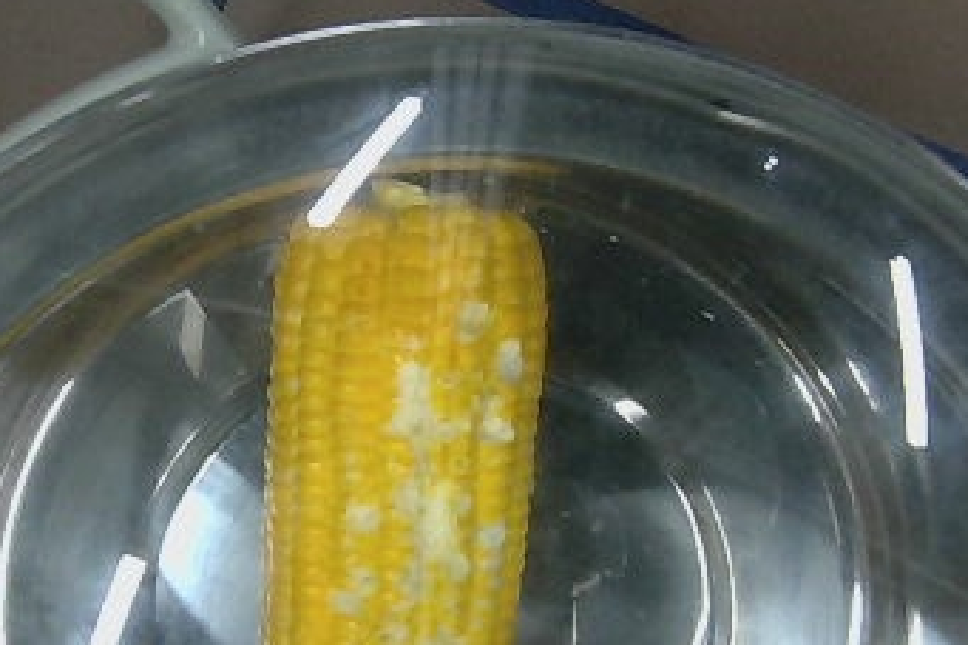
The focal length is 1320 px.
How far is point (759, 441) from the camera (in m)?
0.275
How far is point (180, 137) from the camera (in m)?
0.186
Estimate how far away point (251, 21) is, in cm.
30.3
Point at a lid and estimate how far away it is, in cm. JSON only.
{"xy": [875, 546], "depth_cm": 26.6}
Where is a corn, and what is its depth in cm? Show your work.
Location: (407, 313)
Endpoints: (268, 466), (529, 480)
Size in pixels = √((529 - 268)² + (480 - 466)²) = 261 px
Real size ≈ 4.7 cm
Distance = focal length · real size / size in pixels = 1320 · 4.7 / 261 = 23.8 cm
